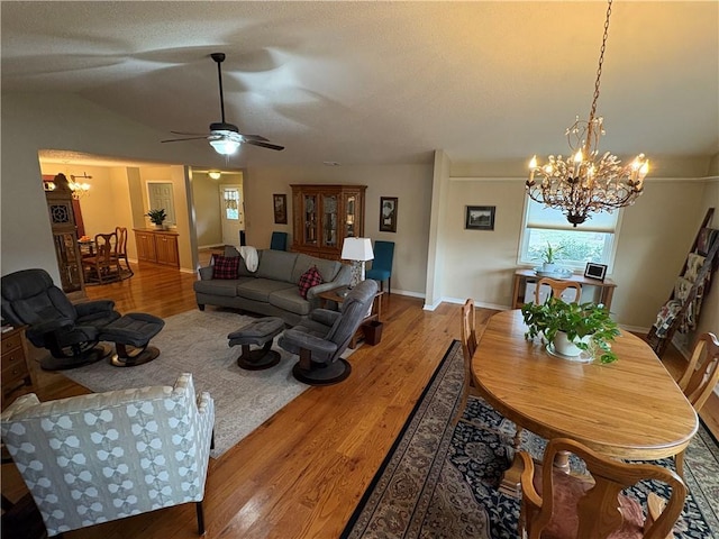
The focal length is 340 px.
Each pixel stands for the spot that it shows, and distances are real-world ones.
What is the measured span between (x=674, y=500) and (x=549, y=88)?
10.9ft

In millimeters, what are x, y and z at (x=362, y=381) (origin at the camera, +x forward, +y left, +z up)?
(3357, -28, -1107)

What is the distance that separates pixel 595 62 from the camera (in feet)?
9.12

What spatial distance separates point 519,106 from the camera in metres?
3.54

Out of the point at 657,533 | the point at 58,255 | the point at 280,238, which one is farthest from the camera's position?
the point at 280,238

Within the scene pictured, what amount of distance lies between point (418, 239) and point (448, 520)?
464cm

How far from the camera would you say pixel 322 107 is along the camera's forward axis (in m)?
4.14

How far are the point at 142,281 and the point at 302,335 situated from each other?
212 inches

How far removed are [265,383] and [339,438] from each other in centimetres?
104

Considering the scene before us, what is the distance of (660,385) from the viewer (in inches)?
74.5

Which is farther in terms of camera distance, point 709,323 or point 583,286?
point 583,286

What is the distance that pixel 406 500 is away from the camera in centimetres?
206

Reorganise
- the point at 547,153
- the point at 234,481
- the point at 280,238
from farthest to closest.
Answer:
the point at 280,238 > the point at 547,153 > the point at 234,481

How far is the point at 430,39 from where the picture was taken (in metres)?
2.68

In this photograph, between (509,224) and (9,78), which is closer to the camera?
(9,78)

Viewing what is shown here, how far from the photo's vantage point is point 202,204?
10039 millimetres

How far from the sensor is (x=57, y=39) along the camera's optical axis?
267 centimetres

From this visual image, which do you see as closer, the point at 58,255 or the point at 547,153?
the point at 547,153

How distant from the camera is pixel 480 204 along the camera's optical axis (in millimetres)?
5434

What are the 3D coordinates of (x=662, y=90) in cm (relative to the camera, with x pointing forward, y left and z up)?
(306, -274, 162)

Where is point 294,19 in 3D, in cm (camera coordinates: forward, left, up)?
(248, 47, 183)

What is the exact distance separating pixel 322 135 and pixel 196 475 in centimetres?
454

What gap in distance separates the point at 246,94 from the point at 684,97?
4479mm
